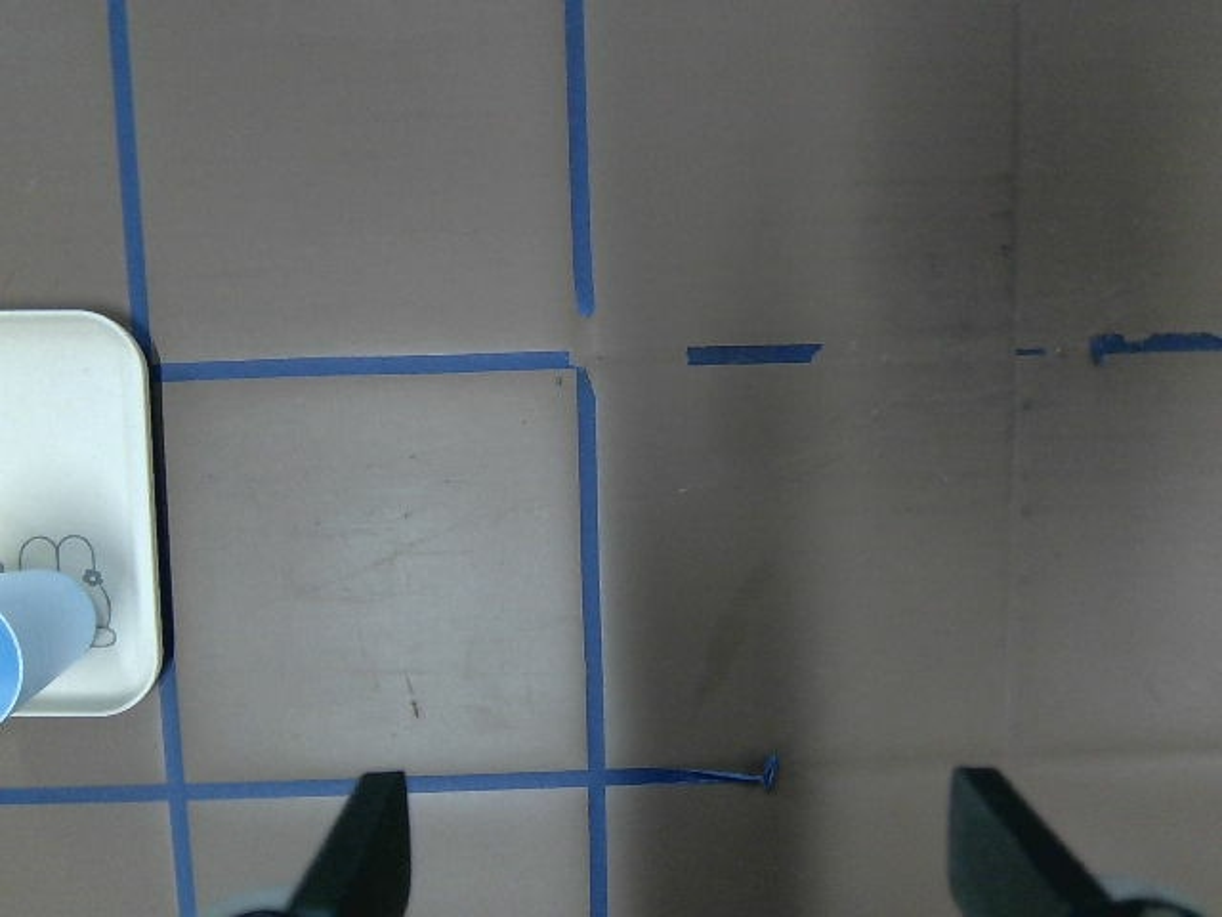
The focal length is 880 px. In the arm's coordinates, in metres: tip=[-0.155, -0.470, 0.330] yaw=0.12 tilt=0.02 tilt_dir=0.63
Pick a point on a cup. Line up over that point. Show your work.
Cup: pixel (48, 621)
Spot straight below the gripper: (630, 506)
Gap right in the image ≈ -0.293 m
Gap up in the image ≈ -0.048 m
Image right, in the arm's axes = (cos(yaw), sin(yaw)) = (cos(0.12), sin(0.12)) = (0.993, 0.120)
Image up, in the arm's axes = (-sin(yaw), cos(yaw)) = (-0.120, 0.993)
Move = gap right * image right + gap up * image up = -0.293 * (0.993, 0.120) + (-0.048) * (-0.120, 0.993) = (-0.285, -0.083) m
New position = tip + move = (-0.155, -0.470) + (-0.285, -0.083) = (-0.440, -0.553) m
Distance to move = sqrt((-0.285)^2 + (-0.083)^2) = 0.297 m
Already lined up (within 0.02 m)? 0.297 >= 0.02, so no
